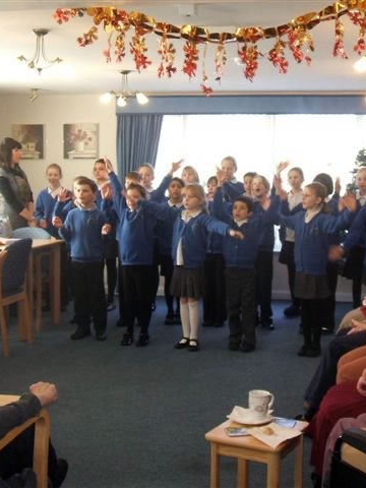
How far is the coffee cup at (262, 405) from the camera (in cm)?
283.6
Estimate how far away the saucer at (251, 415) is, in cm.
283.6
